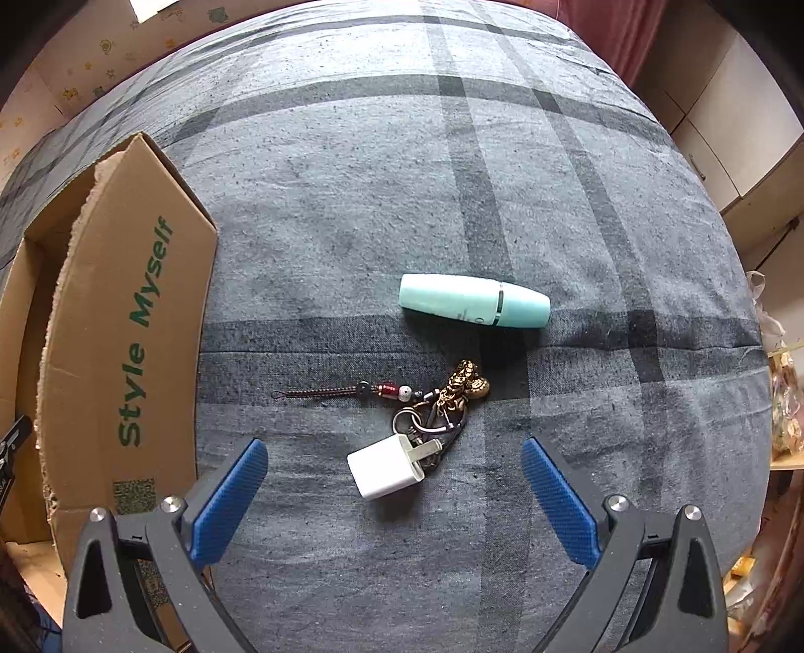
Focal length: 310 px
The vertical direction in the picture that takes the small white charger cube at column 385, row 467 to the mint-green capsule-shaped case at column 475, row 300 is up.
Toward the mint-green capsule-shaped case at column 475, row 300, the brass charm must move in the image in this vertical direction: up.
